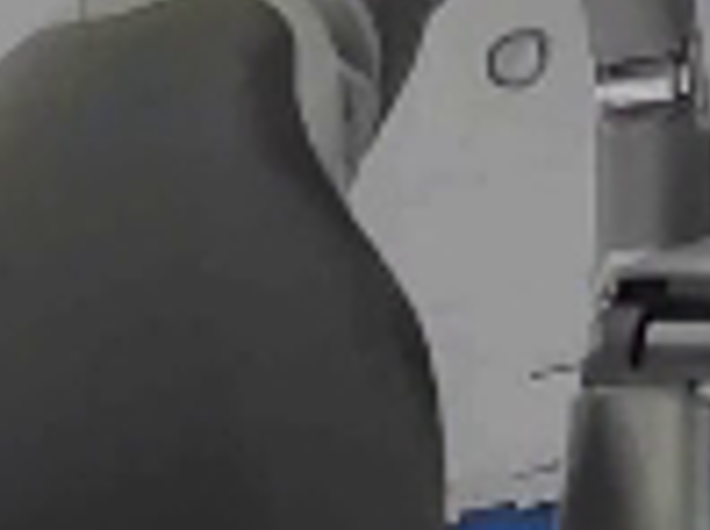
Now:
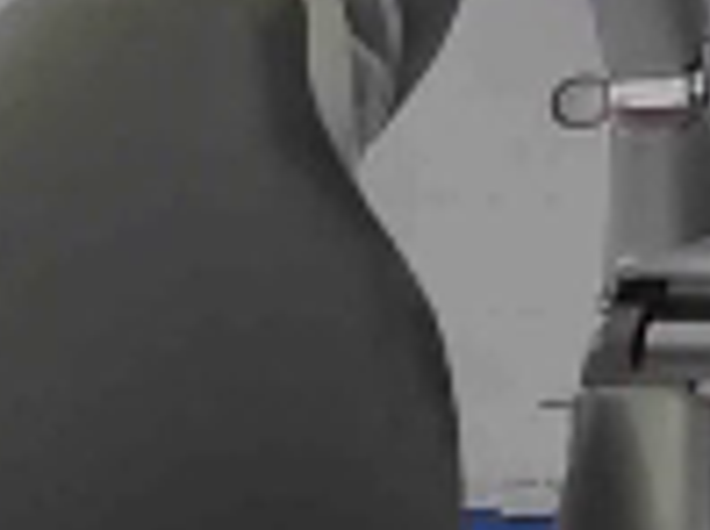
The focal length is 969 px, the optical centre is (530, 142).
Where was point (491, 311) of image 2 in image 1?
[476, 298]
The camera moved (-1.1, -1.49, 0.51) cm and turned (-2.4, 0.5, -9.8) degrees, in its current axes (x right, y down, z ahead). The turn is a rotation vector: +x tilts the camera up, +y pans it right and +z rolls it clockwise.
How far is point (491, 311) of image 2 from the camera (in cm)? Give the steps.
Match in image 1: (476, 298)
Lens distortion: too large to triangulate
Depth by eye ≈ 21.4 cm
